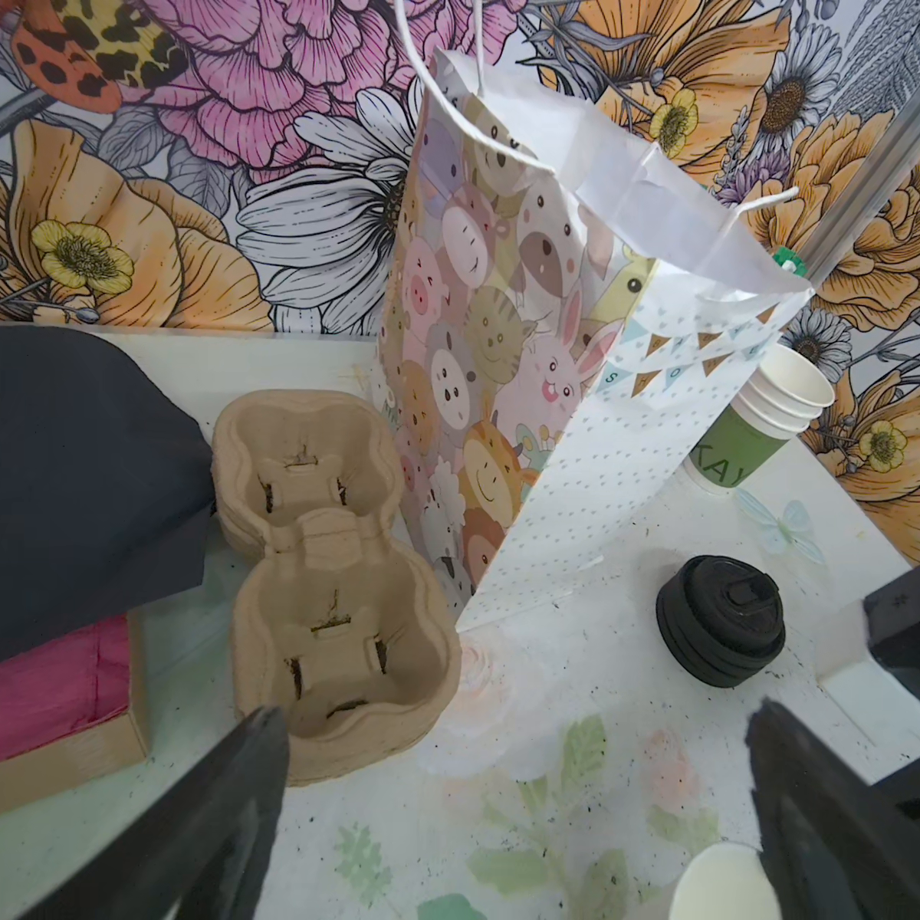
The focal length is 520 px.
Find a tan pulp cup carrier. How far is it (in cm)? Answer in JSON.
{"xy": [348, 653], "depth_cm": 29.4}
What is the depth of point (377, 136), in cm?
42.8
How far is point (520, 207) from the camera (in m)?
0.23
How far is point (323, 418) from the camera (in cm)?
34.8
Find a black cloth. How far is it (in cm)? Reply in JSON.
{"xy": [11, 471], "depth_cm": 27.2}
